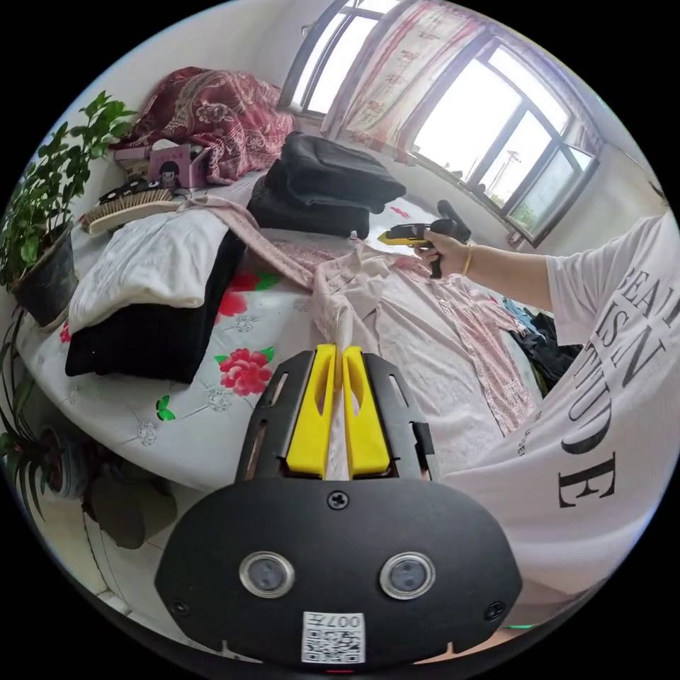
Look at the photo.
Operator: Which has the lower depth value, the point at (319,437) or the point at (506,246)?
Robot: It's the point at (319,437).
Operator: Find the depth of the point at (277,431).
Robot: Around 69 mm.
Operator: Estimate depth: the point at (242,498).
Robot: About 43 mm from the camera.
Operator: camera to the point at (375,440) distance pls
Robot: It's about 69 mm away.
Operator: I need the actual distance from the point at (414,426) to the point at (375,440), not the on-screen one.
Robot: Roughly 18 mm in a straight line.
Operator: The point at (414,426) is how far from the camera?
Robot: Roughly 75 mm.
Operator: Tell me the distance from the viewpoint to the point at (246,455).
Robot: Roughly 61 mm.
